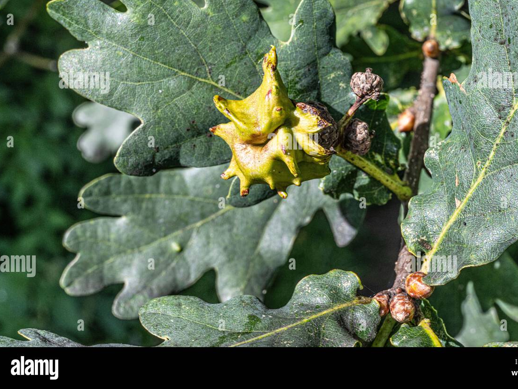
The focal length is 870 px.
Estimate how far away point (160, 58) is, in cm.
14.7
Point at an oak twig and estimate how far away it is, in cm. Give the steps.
Pixel: (414, 171)
Edge pixels: (382, 345), (433, 41)
Size in pixels = √((433 - 382)² + (345 - 41)²) = 308 px
Actual size ≈ 6.0 cm
Depth = focal length × actual size / size in pixels = 870 × 6.0 / 308 = 16.9 cm
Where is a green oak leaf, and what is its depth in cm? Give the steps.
Pixel: (192, 61)
Edge pixels: (60, 59), (348, 63)
Size in pixels = √((348 - 60)² + (63 - 59)²) = 288 px
Actual size ≈ 4.9 cm
Depth = focal length × actual size / size in pixels = 870 × 4.9 / 288 = 14.8 cm
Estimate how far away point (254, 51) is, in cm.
14.9
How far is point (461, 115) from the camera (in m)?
0.142
